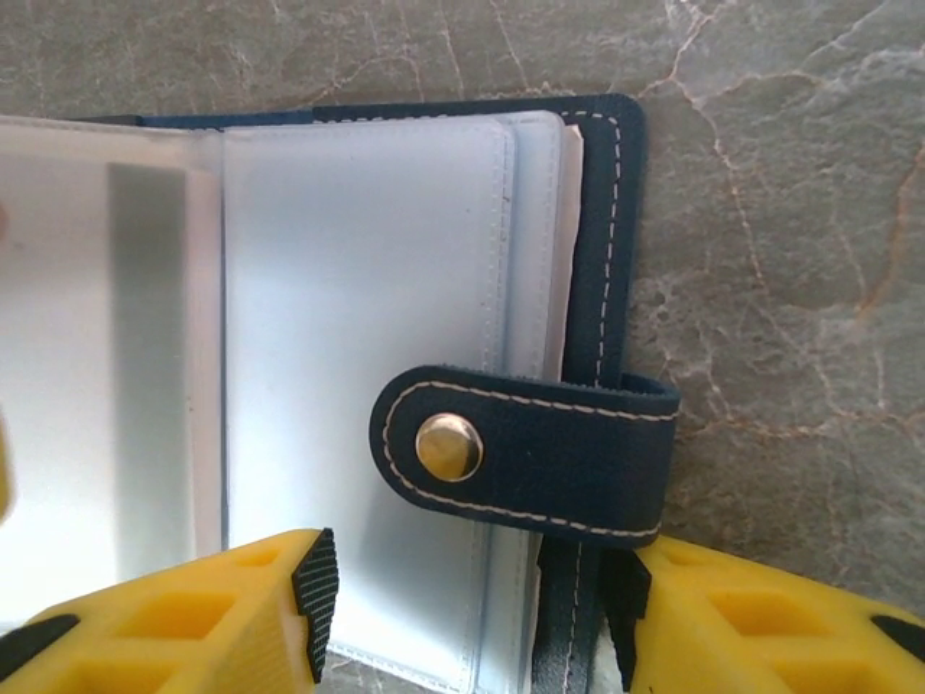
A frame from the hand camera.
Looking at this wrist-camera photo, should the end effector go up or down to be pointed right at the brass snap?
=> up
